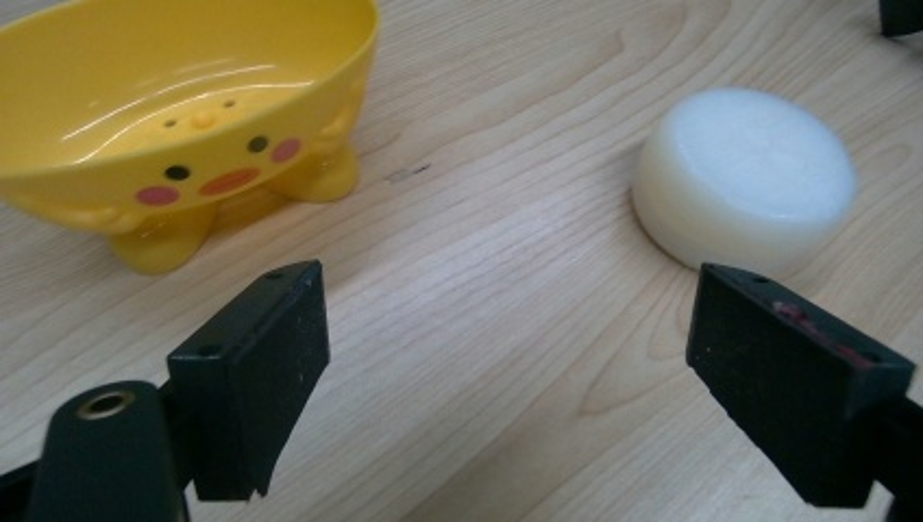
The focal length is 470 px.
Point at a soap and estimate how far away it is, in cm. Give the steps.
Location: (745, 177)
Edge pixels: (662, 122), (818, 247)
Apparent size = √((818 − 662)² + (247 − 122)²) = 200 px
Real size ≈ 6.4 cm
Depth = focal length × real size / apparent size = 470 × 6.4 / 200 = 15.0 cm
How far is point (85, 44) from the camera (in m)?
0.147
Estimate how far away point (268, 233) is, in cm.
17.0
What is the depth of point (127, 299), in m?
0.154
